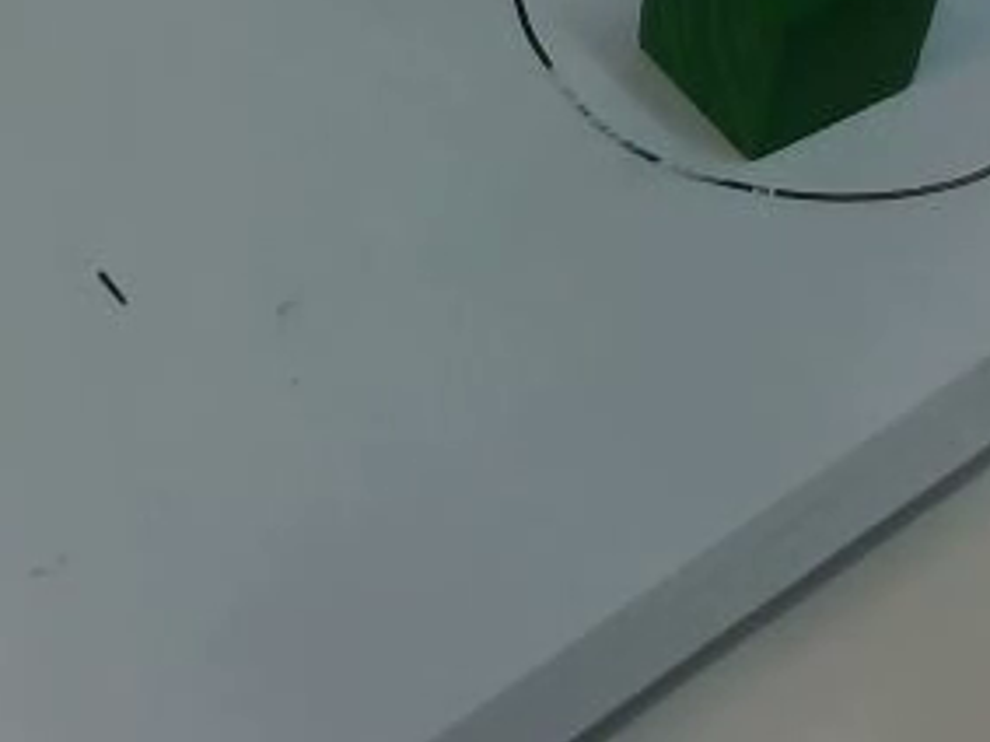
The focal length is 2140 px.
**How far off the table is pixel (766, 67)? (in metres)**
About 0.036 m

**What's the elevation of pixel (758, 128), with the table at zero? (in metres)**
About 0.016 m

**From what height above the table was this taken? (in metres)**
About 0.379 m

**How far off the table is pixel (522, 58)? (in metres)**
About 0.000 m

